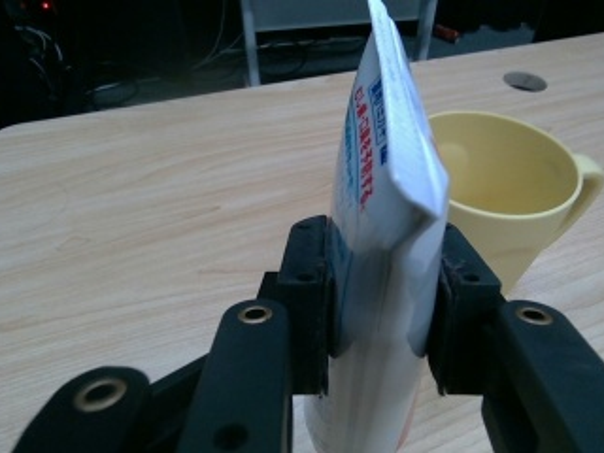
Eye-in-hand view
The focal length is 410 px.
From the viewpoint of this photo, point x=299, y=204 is 12.6in away.
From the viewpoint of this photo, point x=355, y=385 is 3.3in away.
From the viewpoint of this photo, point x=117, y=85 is 68.8in away.
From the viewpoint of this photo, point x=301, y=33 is 77.9in away.
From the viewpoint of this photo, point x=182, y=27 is 53.8in away.
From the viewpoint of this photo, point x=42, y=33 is 55.8in away.
